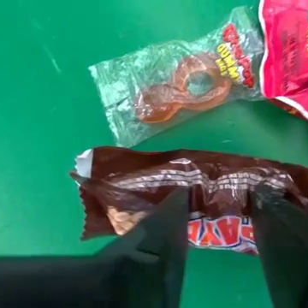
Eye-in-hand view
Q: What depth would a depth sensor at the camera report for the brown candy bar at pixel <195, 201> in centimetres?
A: ~10cm
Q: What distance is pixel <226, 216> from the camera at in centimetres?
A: ~10cm
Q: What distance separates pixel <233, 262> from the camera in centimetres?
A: ~12cm
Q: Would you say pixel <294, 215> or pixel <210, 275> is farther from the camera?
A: pixel <210, 275>
